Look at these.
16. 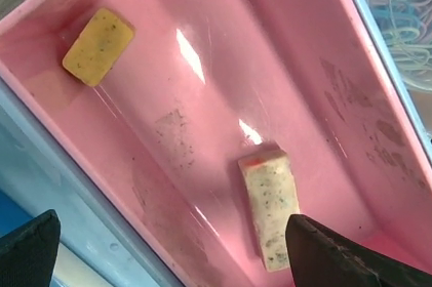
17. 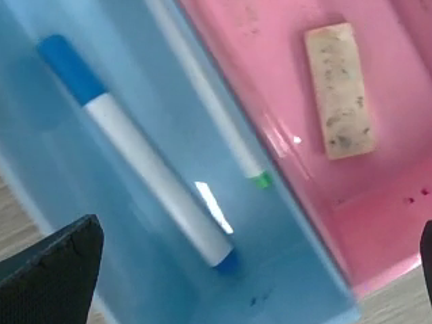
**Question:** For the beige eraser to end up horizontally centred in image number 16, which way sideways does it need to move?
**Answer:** right

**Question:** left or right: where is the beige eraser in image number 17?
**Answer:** right

